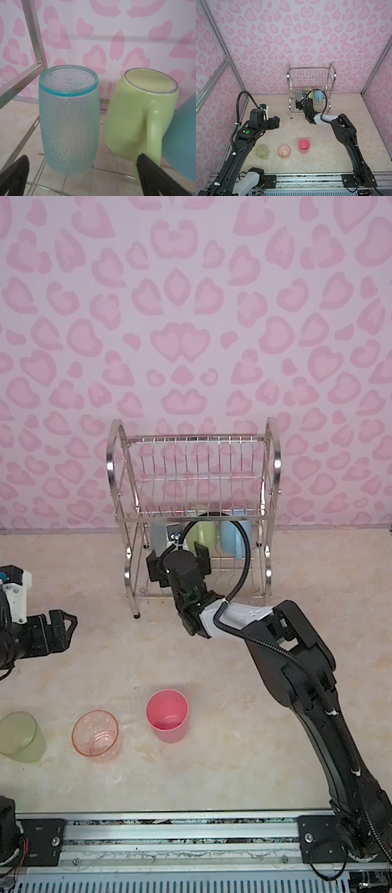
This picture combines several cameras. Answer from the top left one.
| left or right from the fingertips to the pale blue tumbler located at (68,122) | Left |
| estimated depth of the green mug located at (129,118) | 12.4 cm |
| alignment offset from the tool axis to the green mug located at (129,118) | Right by 5.6 cm, up by 1.3 cm |
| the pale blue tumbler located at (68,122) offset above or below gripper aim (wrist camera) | Up by 2.5 cm |
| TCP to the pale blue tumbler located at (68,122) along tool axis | 1.8 cm |
